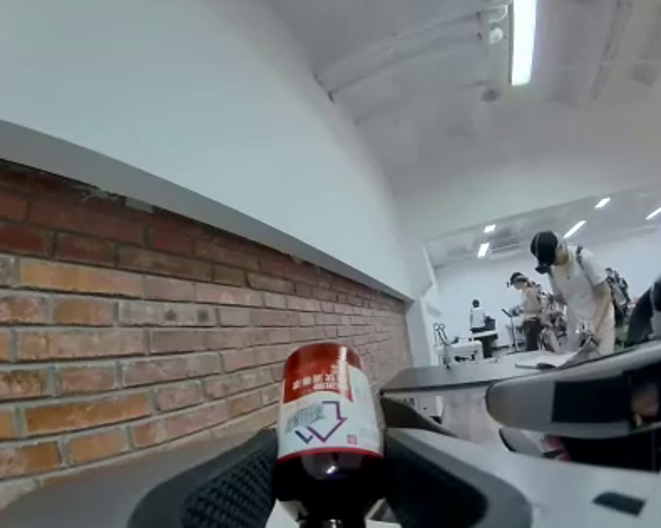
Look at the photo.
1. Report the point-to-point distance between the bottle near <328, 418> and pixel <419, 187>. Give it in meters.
About 3.358 m
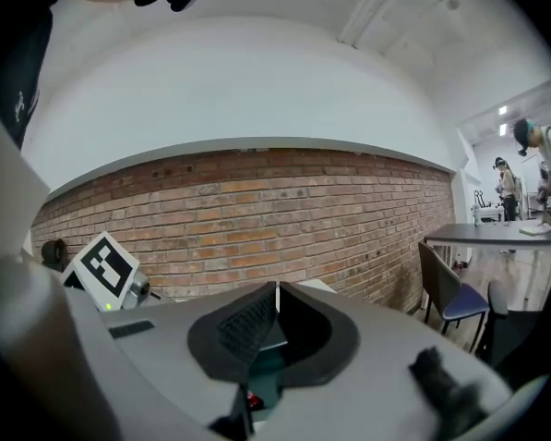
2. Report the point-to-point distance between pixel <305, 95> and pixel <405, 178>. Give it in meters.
About 1.036 m
